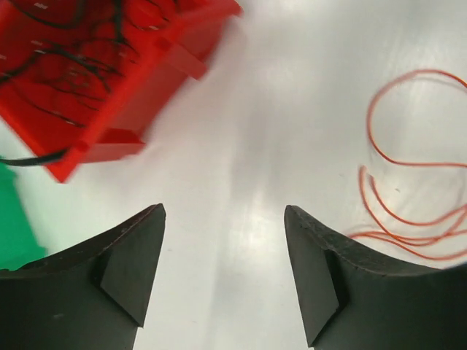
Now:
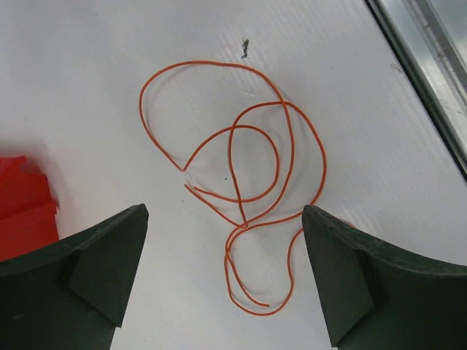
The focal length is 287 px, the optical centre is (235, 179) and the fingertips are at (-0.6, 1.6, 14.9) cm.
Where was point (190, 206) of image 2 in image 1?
[342, 184]
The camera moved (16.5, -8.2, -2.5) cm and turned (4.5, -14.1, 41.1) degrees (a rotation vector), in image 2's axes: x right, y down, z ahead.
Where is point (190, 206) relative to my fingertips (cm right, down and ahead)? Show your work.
Match in image 1: (342, 184)
Lens distortion: small
Without the rotation = (342, 184) rotated by (-4.5, 14.1, -41.1) degrees = (406, 100)
Shift in x = 406 - 190 = 216 px
Pixels from centre = 406 - 235 = 171 px
Depth = (focal length * move right - pixels from centre * move ahead) / shift = (287 * 16.5 - 171 * (-2.5)) / 216 = (4735.5 - (-427.5)) / 216 = 5163 / 216 = 23.9 cm
Right of the camera = (x - centre x) * depth / focal length = (190 - 235) * 23.9 / 287 = -3.7 cm
Down from the camera = (y - centre y) * depth / focal length = (206 - 179) * 23.9 / 287 = 2.2 cm
Offset = (right, down, depth) - fingertips = (-3.7, 2.2, 23.9) - (-0.6, 1.6, 14.9) = (-3.1, 0.6, 9.0) cm
Between the fingers? no
